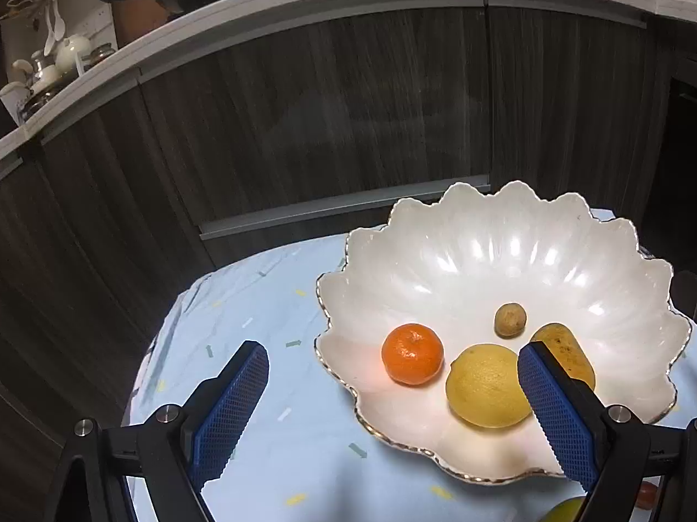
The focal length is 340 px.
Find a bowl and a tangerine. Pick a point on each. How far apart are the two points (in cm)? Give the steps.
Bowl: pixel (507, 231), depth ≈ 33.2 cm
Tangerine: pixel (412, 354), depth ≈ 22.8 cm
Difference across the image ≈ 14.0 cm
Depth difference = 33.2 − 22.8 = 10.4 cm
Total distance = √(difference across the image² + depth difference²) = √(14.0² + 10.4²) = 17.4 cm
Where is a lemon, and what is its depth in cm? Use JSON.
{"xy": [486, 387], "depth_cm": 18.4}
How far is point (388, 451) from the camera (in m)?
0.21
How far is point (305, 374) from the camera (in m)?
0.27
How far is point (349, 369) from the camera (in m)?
0.21
